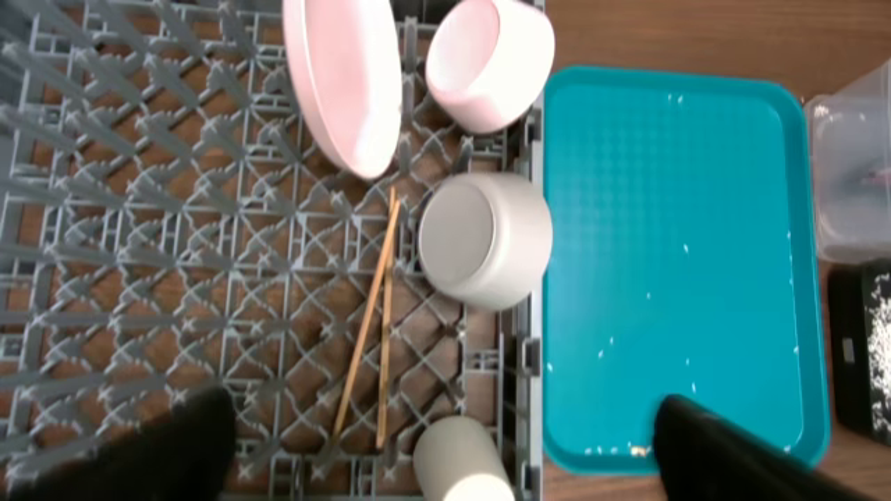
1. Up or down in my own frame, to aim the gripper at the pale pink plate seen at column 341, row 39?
Move up.
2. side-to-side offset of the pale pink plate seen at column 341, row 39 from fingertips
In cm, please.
Should be 8 centimetres to the left.
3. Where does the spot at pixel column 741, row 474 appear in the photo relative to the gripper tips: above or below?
In the photo, the spot at pixel column 741, row 474 is below the gripper tips.
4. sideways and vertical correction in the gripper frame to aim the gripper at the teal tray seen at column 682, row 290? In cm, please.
Move the gripper 25 centimetres to the right and 17 centimetres down.
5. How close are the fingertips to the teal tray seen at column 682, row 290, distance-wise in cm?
The fingertips are 45 centimetres from the teal tray.
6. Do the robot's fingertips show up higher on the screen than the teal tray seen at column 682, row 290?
No.
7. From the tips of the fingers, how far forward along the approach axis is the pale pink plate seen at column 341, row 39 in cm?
32 centimetres forward.
